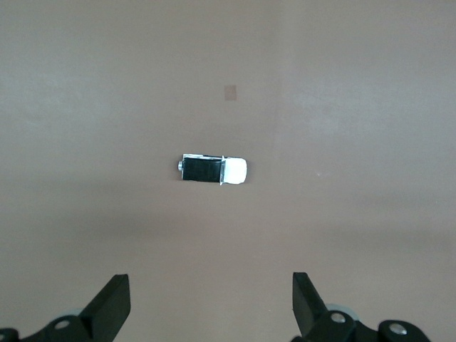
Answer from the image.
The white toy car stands 41 millimeters high.
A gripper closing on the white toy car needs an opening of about 47 millimeters.
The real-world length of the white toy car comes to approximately 132 millimeters.
